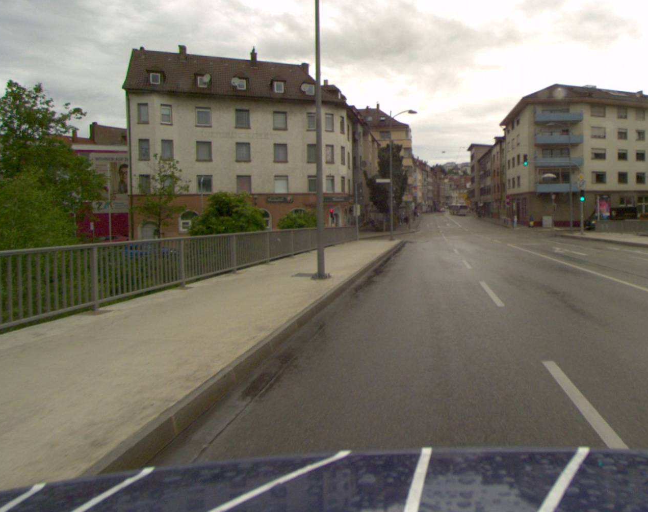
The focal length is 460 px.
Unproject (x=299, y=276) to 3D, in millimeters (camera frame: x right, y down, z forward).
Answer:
(-511, 523, 12551)

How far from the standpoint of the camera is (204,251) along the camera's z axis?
11.0 meters

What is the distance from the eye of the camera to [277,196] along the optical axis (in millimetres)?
46833

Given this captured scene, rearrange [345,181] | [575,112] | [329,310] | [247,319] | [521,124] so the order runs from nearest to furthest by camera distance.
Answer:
[247,319] → [329,310] → [345,181] → [575,112] → [521,124]

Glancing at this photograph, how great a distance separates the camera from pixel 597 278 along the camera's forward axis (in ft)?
44.8

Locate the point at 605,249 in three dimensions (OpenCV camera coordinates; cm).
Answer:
(1646, -21, 2449)

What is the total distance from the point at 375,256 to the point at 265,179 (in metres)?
30.1

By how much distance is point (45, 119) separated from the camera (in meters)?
32.8

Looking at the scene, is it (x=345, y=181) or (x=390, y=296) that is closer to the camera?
(x=390, y=296)

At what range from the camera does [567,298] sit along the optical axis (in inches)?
416

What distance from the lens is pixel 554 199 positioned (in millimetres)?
53371

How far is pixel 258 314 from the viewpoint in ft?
26.3

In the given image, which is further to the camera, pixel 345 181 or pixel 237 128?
pixel 345 181

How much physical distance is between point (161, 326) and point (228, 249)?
187 inches

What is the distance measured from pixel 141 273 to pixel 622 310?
30.2 feet

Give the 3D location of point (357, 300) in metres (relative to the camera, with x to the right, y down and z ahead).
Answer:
(0.76, 0.90, 9.64)

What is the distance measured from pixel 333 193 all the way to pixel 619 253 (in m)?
29.9

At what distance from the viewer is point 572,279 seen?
1389 centimetres

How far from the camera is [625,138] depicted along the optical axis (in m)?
53.8

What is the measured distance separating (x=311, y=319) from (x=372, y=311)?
130 centimetres

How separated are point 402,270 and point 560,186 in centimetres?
4914

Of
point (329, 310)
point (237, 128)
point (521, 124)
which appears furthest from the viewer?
point (521, 124)

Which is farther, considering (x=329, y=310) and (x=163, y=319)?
(x=329, y=310)
